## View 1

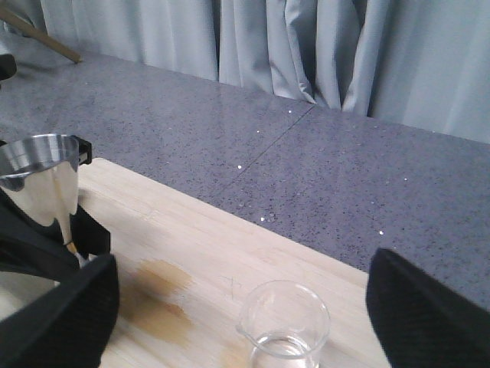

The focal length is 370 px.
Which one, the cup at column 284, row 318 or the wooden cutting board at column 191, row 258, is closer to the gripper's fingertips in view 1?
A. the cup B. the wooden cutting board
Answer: A
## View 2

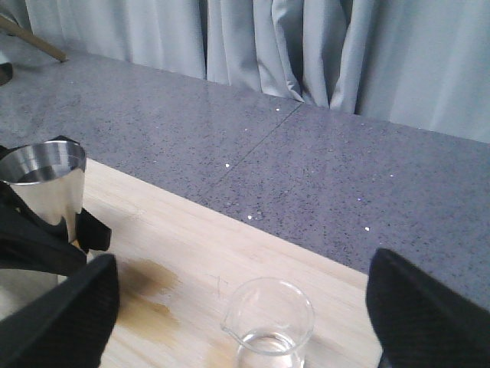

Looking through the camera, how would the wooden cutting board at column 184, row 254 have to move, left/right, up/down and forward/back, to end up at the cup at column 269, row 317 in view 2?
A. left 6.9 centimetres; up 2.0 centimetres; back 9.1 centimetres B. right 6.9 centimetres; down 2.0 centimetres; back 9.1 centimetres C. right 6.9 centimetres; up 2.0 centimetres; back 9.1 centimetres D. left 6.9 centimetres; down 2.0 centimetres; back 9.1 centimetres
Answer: B
